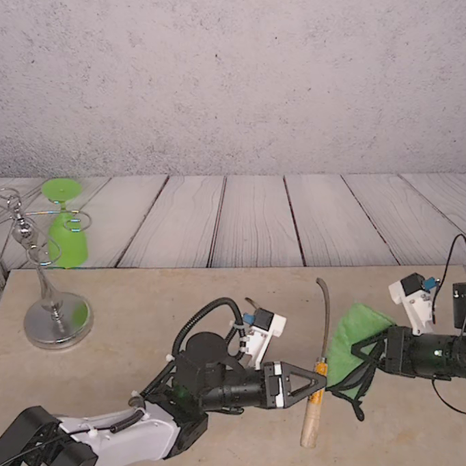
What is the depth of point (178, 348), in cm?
66.9
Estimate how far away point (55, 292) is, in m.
1.051
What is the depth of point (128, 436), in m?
0.576
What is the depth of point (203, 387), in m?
0.692
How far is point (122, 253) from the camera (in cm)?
124.1
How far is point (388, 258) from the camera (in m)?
1.261
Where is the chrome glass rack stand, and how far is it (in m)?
(61, 322), 1.135 m
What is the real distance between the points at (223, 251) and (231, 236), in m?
0.048
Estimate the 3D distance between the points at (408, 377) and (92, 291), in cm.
75.5
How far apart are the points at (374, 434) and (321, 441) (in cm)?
10.2
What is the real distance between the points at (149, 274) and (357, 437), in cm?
60.7
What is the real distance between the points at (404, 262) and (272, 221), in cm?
36.1
